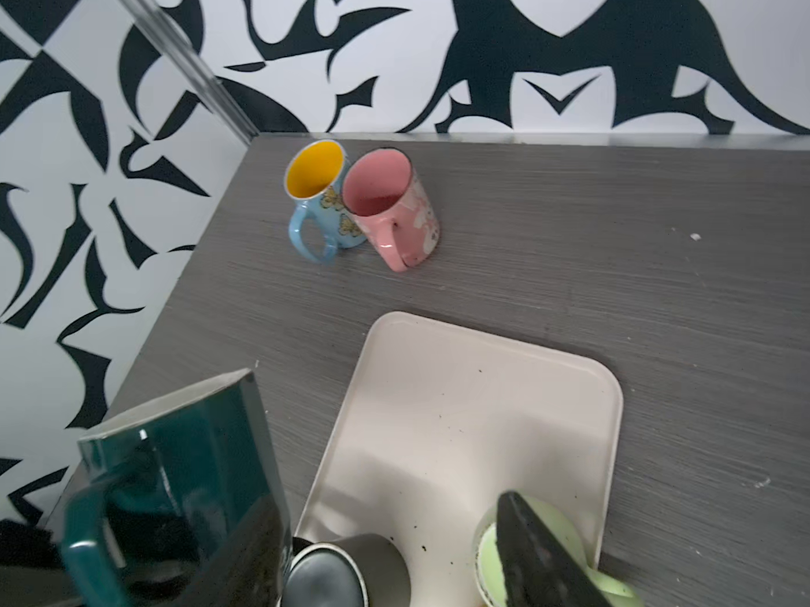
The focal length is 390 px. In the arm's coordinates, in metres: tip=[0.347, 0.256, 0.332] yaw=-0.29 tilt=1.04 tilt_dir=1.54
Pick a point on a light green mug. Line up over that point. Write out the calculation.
Light green mug: at (488, 581)
Spot straight below the gripper: (525, 519)
Gap right in the image ≈ -0.018 m
Gap up in the image ≈ -0.034 m
Image right, in the arm's axes = (cos(yaw), sin(yaw)) = (cos(-0.29), sin(-0.29)) = (0.958, -0.286)
Image up, in the arm's axes = (-sin(yaw), cos(yaw)) = (0.286, 0.958)
Move = gap right × image right + gap up × image up = -0.018 × (0.958, -0.286) + (-0.034) × (0.286, 0.958) = (-0.027, -0.027) m
Target = tip + move = (0.347, 0.256) + (-0.027, -0.027) = (0.320, 0.229) m
Length of the move = √((-0.027)² + (-0.027)²) = 0.038 m
Lined up to begin with (within 0.02 m)? 0.038 ≥ 0.02, so no
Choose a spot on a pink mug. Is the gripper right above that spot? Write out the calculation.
Pink mug: at (384, 191)
Spot straight below the gripper: (525, 519)
Gap right in the image ≈ -0.097 m
Gap up in the image ≈ 0.322 m
Image right, in the arm's axes = (cos(yaw), sin(yaw)) = (cos(-0.29), sin(-0.29)) = (0.958, -0.286)
Image up, in the arm's axes = (-sin(yaw), cos(yaw)) = (0.286, 0.958)
Move = gap right × image right + gap up × image up = -0.097 × (0.958, -0.286) + 0.322 × (0.286, 0.958) = (-0.001, 0.336) m
Target = tip + move = (0.347, 0.256) + (-0.001, 0.336) = (0.346, 0.592) m
Length of the move = √((-0.001)² + 0.336²) = 0.336 m
Lined up (within 0.02 m)? 0.336 ≥ 0.02, so no
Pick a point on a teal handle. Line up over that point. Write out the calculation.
Teal handle: at (87, 560)
Spot straight below the gripper: (525, 519)
Gap right in the image ≈ -0.118 m
Gap up in the image ≈ -0.012 m
Image right, in the arm's axes = (cos(yaw), sin(yaw)) = (cos(-0.29), sin(-0.29)) = (0.958, -0.286)
Image up, in the arm's axes = (-sin(yaw), cos(yaw)) = (0.286, 0.958)
Move = gap right × image right + gap up × image up = -0.118 × (0.958, -0.286) + (-0.012) × (0.286, 0.958) = (-0.116, 0.022) m
Target = tip + move = (0.347, 0.256) + (-0.116, 0.022) = (0.231, 0.278) m
Length of the move = √((-0.116)² + 0.022²) = 0.118 m
Lined up to begin with (within 0.02 m)? 0.118 ≥ 0.02, so no
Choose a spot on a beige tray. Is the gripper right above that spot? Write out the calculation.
Beige tray: at (472, 415)
Spot straight below the gripper: (525, 519)
Gap right in the image ≈ -0.037 m
Gap up in the image ≈ 0.088 m
Image right, in the arm's axes = (cos(yaw), sin(yaw)) = (cos(-0.29), sin(-0.29)) = (0.958, -0.286)
Image up, in the arm's axes = (-sin(yaw), cos(yaw)) = (0.286, 0.958)
Move = gap right × image right + gap up × image up = -0.037 × (0.958, -0.286) + 0.088 × (0.286, 0.958) = (-0.010, 0.095) m
Target = tip + move = (0.347, 0.256) + (-0.010, 0.095) = (0.337, 0.351) m
Length of the move = √((-0.010)² + 0.095²) = 0.096 m
Lined up (within 0.02 m)? 0.096 ≥ 0.02, so no
